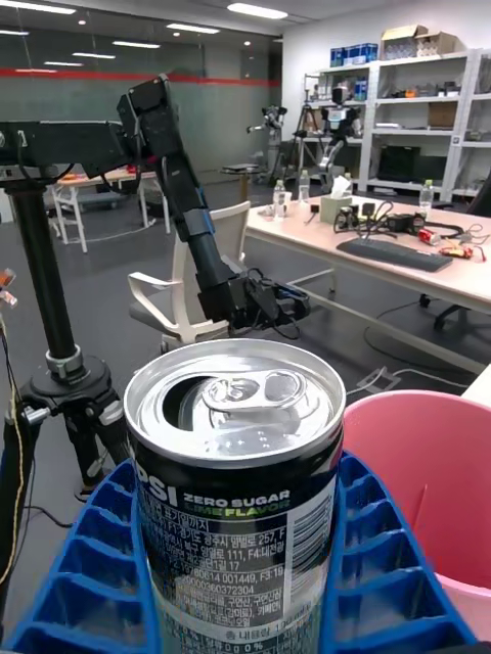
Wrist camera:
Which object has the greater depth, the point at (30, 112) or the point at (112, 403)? the point at (30, 112)
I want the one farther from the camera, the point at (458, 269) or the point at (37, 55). the point at (37, 55)
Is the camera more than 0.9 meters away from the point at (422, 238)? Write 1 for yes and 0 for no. 1
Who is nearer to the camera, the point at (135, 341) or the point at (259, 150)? the point at (135, 341)
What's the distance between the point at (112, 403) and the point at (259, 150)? 7.98 meters
